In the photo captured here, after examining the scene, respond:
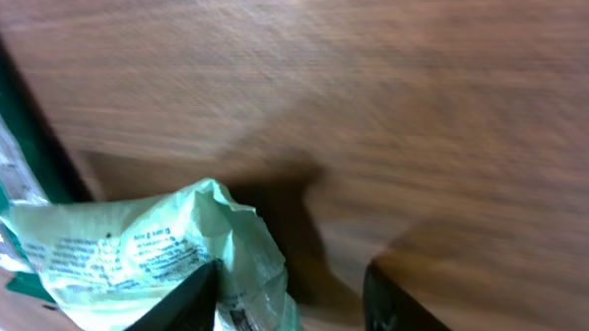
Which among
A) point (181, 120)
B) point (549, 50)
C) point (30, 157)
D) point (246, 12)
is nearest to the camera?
point (549, 50)

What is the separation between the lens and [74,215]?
11.8 cm

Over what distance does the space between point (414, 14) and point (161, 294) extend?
10.6 cm

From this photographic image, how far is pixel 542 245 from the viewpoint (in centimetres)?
7.1

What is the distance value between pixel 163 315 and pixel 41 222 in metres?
0.096

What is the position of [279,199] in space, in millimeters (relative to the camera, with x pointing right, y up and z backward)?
(-5, -11, -100)

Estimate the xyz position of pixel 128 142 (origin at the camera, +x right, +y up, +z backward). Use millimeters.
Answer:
(-63, 9, -121)

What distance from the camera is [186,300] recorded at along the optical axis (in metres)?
0.070

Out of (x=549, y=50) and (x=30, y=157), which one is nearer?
(x=549, y=50)

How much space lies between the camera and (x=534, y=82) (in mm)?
59

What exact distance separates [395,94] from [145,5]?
7.3 centimetres

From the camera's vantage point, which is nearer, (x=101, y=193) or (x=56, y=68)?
(x=56, y=68)

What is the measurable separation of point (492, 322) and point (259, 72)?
91 mm

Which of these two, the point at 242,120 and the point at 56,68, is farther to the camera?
the point at 56,68

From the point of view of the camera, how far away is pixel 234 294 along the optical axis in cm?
9.0

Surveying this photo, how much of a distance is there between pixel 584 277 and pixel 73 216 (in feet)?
0.505

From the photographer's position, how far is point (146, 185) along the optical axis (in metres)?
0.128

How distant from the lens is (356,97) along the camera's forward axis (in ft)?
0.244

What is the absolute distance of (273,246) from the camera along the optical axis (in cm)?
10.0

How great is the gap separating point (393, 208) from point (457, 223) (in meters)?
0.015

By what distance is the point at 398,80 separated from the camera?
0.225 feet

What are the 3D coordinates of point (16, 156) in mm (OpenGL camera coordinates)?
(-123, 4, -138)

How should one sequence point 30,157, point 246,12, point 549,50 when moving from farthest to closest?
1. point 30,157
2. point 246,12
3. point 549,50
